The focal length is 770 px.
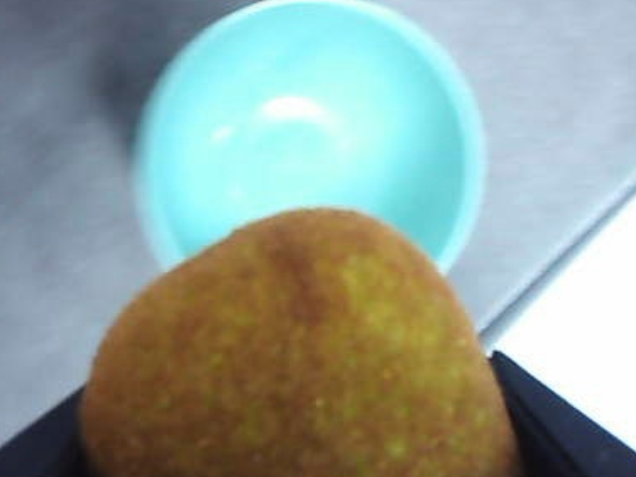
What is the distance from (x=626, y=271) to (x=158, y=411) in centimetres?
30.6

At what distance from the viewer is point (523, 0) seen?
0.339 meters

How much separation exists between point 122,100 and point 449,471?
25.7 centimetres

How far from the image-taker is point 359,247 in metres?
0.099

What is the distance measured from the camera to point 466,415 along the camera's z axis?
9.3 centimetres

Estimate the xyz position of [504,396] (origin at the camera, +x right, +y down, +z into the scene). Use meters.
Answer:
(0.025, 0.021, 0.106)

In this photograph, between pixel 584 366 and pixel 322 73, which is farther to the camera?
pixel 584 366

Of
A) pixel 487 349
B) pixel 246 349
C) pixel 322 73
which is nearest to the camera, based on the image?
pixel 246 349

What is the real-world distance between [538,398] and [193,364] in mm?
47

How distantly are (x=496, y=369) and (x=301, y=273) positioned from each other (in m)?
0.037

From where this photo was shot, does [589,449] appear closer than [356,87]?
Yes

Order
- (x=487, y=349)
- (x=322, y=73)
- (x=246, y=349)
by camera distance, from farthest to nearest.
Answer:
1. (x=487, y=349)
2. (x=322, y=73)
3. (x=246, y=349)

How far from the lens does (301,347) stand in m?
0.089

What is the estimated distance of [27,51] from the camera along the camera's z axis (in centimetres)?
30.4

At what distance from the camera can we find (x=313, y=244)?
3.84 inches

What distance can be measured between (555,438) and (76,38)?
26.9 cm

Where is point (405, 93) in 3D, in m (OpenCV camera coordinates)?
(0.034, -0.056, 0.295)

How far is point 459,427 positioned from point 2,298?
0.258m

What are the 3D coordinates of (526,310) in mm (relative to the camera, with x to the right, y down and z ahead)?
(94, 32, 348)

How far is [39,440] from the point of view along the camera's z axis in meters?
0.096

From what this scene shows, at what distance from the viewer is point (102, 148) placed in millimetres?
311

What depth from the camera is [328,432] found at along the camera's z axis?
86 mm
